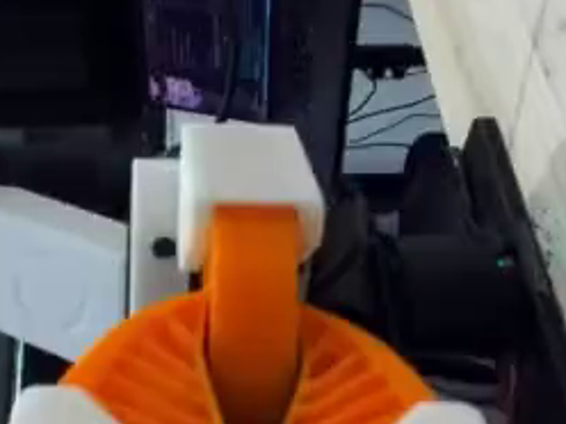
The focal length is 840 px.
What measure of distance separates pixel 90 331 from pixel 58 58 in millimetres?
3161

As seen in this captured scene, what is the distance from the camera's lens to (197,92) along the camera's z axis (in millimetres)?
1251

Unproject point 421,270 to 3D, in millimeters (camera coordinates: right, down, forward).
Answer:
(67, 29, 411)

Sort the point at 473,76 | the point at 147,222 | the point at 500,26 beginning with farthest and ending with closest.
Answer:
the point at 473,76 > the point at 500,26 > the point at 147,222

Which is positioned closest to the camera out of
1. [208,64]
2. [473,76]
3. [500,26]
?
[500,26]

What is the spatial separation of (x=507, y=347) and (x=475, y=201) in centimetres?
9.2

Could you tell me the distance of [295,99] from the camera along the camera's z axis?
1134mm

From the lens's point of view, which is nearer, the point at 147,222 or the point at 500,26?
the point at 147,222

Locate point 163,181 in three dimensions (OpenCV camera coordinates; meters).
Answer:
(-0.040, -0.010, 0.279)

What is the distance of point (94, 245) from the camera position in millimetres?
292

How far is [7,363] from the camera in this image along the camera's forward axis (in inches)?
109.47

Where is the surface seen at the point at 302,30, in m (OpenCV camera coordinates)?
(0.023, -0.231, 1.083)

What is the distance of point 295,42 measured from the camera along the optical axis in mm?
1115

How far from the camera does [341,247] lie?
33.9cm

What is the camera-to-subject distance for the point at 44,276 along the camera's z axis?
304mm

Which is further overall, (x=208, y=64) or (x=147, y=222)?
(x=208, y=64)

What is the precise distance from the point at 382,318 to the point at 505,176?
0.390 ft

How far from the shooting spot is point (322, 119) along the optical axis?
1040mm

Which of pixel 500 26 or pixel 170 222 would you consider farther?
pixel 500 26

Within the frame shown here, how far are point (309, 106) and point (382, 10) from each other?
1.46 meters

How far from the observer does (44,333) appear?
31.1 centimetres

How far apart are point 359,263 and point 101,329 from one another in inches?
4.48
